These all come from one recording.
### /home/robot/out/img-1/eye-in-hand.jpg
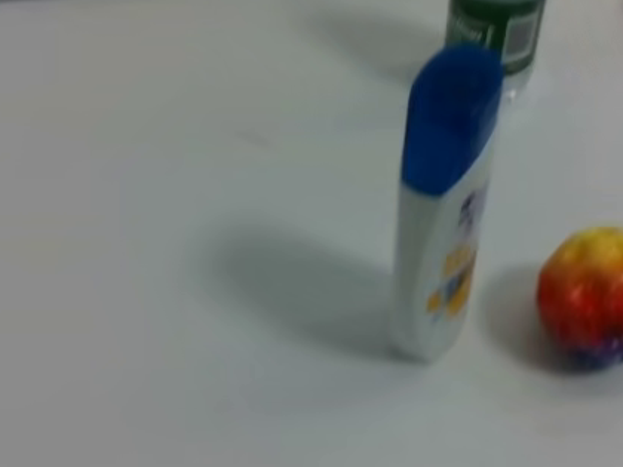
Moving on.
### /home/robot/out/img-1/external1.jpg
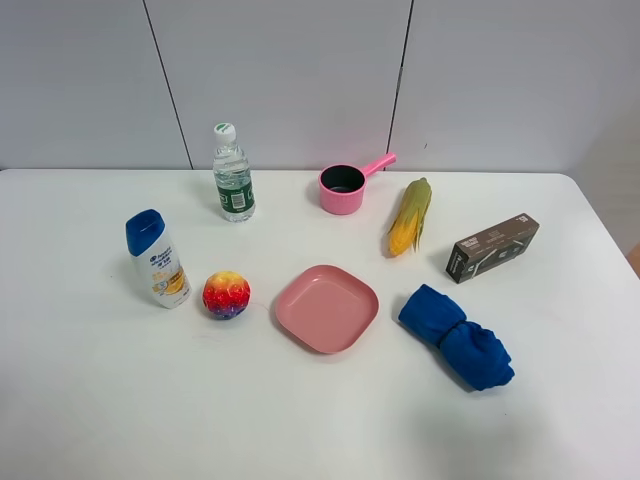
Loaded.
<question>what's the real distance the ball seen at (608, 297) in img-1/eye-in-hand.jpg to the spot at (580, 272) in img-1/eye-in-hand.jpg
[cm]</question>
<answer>1.7 cm</answer>
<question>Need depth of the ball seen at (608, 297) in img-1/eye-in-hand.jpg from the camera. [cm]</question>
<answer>41.2 cm</answer>
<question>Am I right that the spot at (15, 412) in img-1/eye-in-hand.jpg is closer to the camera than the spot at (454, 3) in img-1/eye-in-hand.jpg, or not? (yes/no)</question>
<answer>yes</answer>
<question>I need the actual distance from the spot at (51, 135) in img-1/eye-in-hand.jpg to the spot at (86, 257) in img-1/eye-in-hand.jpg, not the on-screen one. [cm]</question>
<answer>10.6 cm</answer>
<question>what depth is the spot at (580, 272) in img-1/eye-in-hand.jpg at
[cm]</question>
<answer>41.9 cm</answer>
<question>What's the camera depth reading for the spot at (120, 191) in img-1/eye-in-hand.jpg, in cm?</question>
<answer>53.8 cm</answer>
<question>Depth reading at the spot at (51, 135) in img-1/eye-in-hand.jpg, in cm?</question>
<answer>57.1 cm</answer>
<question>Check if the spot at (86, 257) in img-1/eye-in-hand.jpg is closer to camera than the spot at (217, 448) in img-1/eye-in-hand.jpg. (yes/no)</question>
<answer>no</answer>
